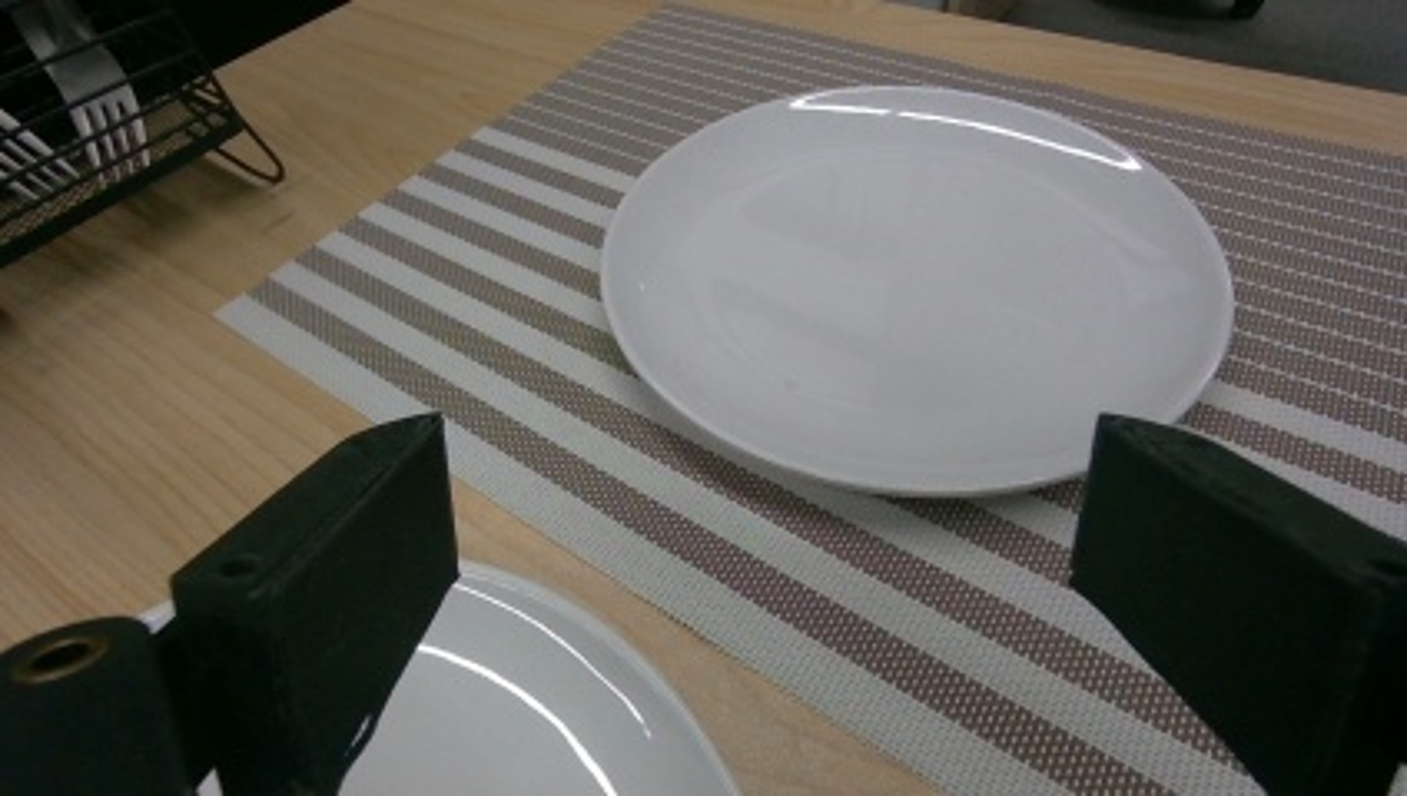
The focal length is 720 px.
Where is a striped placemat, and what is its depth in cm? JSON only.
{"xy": [897, 605], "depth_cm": 18.3}
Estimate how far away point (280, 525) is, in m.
0.065
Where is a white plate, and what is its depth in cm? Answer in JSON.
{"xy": [917, 276], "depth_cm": 25.2}
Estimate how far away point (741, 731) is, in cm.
16.8
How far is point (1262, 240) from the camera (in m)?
0.255
